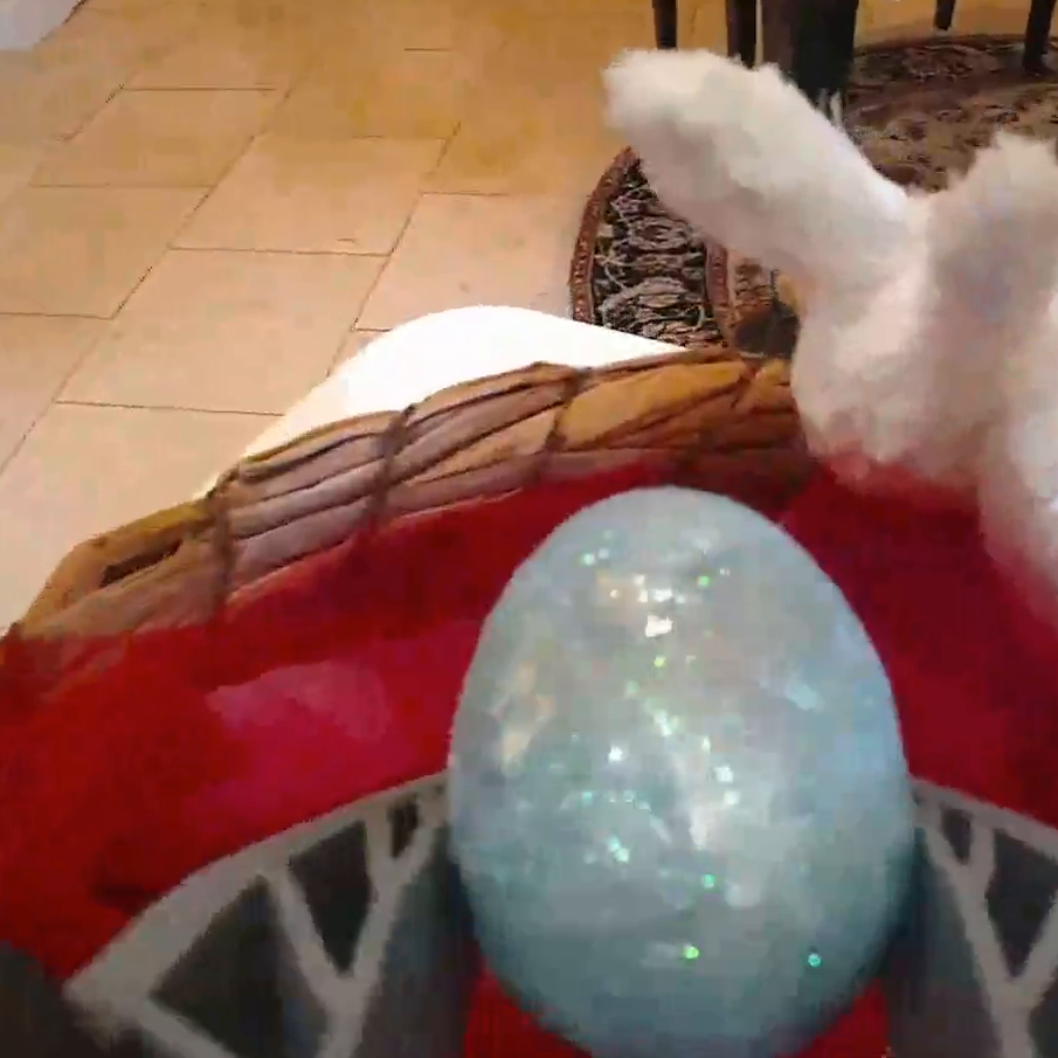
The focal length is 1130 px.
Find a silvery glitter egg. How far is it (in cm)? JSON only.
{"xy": [679, 806], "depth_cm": 9.1}
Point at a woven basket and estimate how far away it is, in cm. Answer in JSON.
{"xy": [711, 420], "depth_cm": 20.0}
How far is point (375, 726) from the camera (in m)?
0.19
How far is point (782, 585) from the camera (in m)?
0.10
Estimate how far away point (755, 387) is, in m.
0.20
